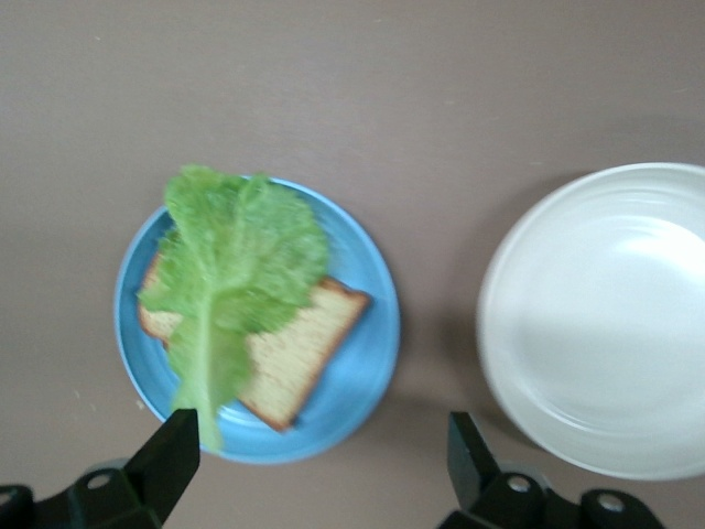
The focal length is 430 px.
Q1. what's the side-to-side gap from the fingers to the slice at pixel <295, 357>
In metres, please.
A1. I'd say 0.03 metres to the left.

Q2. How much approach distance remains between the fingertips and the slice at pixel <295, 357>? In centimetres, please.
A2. It's 13 centimetres.

